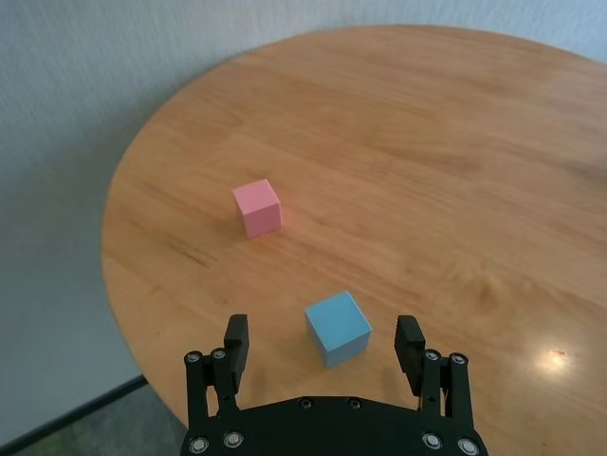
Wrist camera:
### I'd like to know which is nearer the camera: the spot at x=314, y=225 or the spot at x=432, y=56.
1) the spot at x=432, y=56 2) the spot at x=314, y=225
2) the spot at x=314, y=225

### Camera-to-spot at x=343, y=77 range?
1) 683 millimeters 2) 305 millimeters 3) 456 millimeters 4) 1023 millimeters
3) 456 millimeters

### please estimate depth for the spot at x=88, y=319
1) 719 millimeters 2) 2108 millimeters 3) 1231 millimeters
1) 719 millimeters

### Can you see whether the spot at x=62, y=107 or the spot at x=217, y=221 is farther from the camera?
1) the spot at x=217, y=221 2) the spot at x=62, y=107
2) the spot at x=62, y=107

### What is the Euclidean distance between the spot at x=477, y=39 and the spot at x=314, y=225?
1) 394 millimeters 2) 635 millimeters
1) 394 millimeters

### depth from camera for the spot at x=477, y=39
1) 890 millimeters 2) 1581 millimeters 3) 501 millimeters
3) 501 millimeters

